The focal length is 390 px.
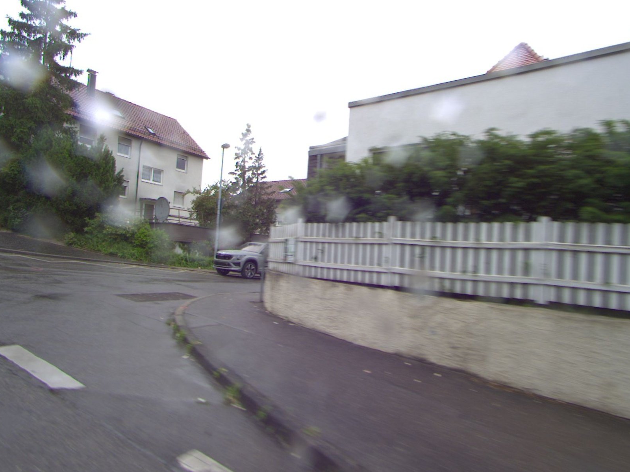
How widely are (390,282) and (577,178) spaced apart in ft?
8.00

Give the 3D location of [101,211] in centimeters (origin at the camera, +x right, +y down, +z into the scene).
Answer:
(-989, -108, 1802)

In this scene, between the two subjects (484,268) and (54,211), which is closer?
(484,268)

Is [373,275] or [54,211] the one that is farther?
[54,211]

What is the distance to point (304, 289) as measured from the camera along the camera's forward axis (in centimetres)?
631

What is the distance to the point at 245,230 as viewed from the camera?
21776 millimetres

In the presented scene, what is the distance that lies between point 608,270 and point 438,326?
1863 millimetres

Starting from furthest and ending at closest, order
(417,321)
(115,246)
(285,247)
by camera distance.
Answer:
(115,246) → (285,247) → (417,321)

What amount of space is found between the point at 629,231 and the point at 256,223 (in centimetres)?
1852

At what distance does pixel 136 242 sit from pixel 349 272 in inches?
545

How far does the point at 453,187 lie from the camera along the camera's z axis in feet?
16.8

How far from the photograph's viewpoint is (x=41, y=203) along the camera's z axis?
56.1 ft

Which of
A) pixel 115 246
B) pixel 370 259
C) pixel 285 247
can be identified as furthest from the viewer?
pixel 115 246

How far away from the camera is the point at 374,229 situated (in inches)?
220

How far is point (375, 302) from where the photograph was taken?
5.34 m

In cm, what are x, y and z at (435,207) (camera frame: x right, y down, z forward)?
(176, -40, 568)

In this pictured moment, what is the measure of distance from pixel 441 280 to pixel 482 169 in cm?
139

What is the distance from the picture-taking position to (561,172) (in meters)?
4.71

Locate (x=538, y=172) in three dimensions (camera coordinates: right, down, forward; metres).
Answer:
(2.59, -0.71, 4.51)

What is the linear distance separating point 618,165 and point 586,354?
6.75ft

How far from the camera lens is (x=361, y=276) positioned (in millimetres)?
5640

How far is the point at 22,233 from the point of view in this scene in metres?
17.6

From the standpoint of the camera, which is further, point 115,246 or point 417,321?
point 115,246
